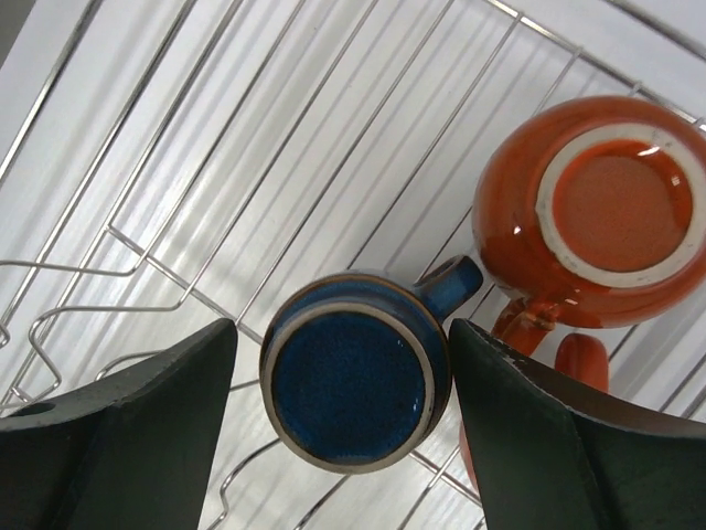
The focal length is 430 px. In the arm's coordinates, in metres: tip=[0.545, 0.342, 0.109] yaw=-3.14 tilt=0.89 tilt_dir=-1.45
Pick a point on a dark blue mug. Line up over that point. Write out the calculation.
Dark blue mug: at (356, 367)
Spot straight below the gripper: (342, 327)
Error right in the image ~ 0.009 m
Error up in the image ~ -0.006 m
Image right, in the arm's axes = (cos(yaw), sin(yaw)) = (cos(-3.14), sin(-3.14)) = (-1.000, -0.002)
Image up, in the arm's axes = (-sin(yaw), cos(yaw)) = (0.002, -1.000)
Move = error right * image right + error up * image up = 0.009 * (-1.000, -0.002) + (-0.006) * (0.002, -1.000) = (-0.009, 0.006) m
New position = tip + move = (0.545, 0.342) + (-0.009, 0.006) = (0.536, 0.348) m
Distance to move = sqrt((-0.009)**2 + 0.006**2) = 0.011 m
Lined up to begin with (within 0.02 m)? 0.011 < 0.02, so yes
